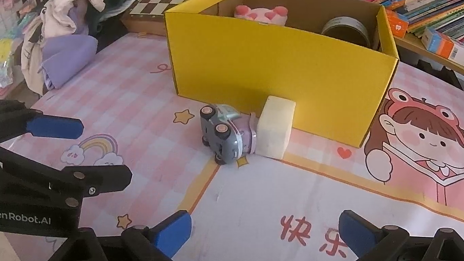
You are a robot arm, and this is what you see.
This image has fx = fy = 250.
the toy car is the destination; in depth from the camera, the tape roll goes closer
Moving the tape roll over to the toy car requires a horizontal shift in the frame to the left.
If the tape roll were picked up and set down at the pale block at (274, 126), it would have traveled across the image to the left.
In this photo, the way the yellow box at (225, 59) must go, left or right, to reach the tape roll is right.
Vertical direction in the photo, the pale block at (274, 126) to the tape roll: up.
Toward the tape roll, the toy car must move in the image in this vertical direction: up.
